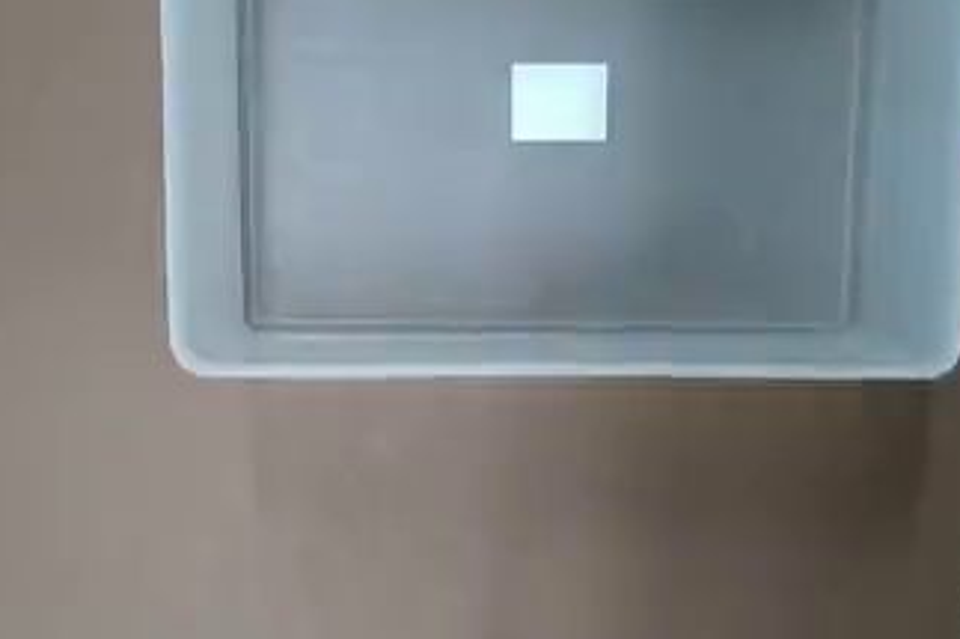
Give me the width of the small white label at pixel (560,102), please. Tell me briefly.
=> 46 millimetres wide.
